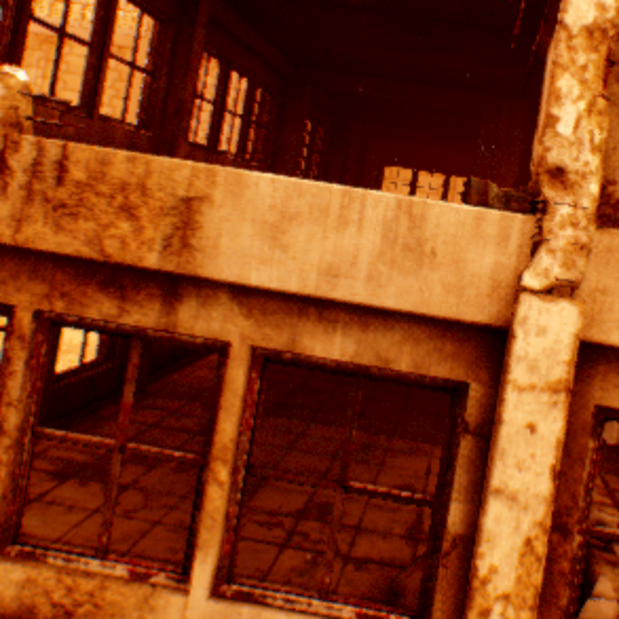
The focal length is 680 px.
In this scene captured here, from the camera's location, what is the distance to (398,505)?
727cm

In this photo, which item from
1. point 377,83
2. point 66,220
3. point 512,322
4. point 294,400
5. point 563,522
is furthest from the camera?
point 377,83

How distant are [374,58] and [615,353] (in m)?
9.13

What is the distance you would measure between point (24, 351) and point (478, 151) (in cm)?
1050

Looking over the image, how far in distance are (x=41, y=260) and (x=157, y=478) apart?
3386 millimetres

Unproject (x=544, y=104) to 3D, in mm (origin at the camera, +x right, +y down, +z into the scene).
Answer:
(1411, -1237, 3776)

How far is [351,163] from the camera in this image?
23609 mm

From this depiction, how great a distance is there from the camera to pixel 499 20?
8013 mm

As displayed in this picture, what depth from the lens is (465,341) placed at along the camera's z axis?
13.5 feet

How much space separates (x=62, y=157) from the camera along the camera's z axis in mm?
4429

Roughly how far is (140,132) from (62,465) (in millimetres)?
3973

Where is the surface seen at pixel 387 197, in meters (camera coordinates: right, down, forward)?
(0.48, -0.68, 3.99)

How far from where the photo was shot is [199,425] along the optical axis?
905 centimetres

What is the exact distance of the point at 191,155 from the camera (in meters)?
10.4

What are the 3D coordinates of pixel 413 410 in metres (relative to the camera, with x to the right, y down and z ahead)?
(1.65, 1.50, 10.63)

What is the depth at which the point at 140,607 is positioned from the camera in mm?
4787

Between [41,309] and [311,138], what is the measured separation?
43.9ft

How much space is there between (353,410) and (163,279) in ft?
4.73

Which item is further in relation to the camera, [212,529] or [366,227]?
[212,529]

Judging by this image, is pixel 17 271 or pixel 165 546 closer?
pixel 17 271

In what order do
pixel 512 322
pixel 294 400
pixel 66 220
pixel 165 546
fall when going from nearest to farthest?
pixel 512 322 → pixel 66 220 → pixel 165 546 → pixel 294 400

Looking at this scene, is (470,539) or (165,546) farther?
(165,546)

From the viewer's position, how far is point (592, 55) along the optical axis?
3.54 m
